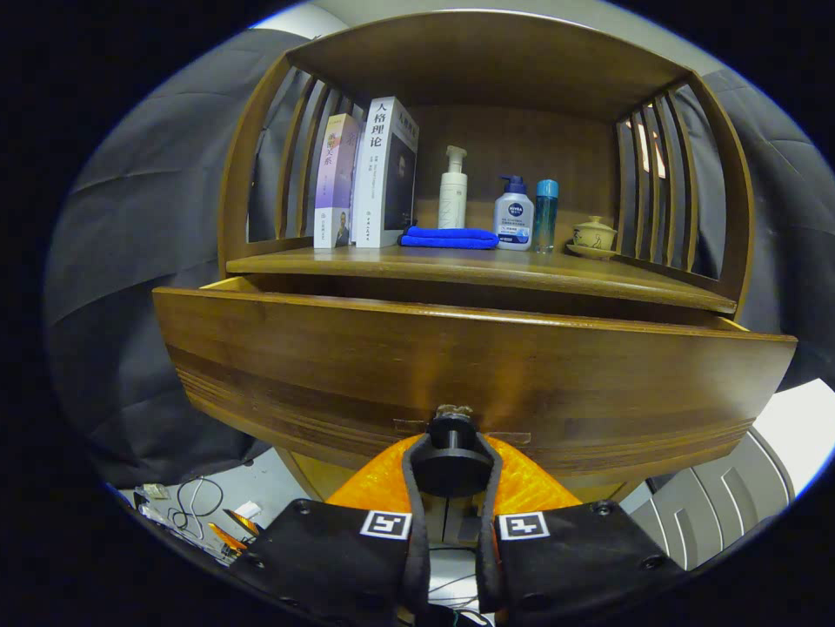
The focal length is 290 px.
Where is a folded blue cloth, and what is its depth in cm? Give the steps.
Location: (450, 237)
Edge pixels: (402, 235), (499, 240)
Apparent size = √((499 - 402)² + (240 - 235)²) = 97 px
Physical size ≈ 13.5 cm
Distance = focal length · physical size / apparent size = 290 · 13.5 / 97 = 40.4 cm
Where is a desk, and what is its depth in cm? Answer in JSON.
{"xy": [505, 269], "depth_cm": 21.3}
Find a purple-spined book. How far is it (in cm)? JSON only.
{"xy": [335, 183], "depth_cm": 31.4}
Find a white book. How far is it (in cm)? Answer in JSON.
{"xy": [384, 170], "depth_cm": 31.0}
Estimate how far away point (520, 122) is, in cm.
42.7
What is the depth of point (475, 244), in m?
0.377
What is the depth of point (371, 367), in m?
0.142
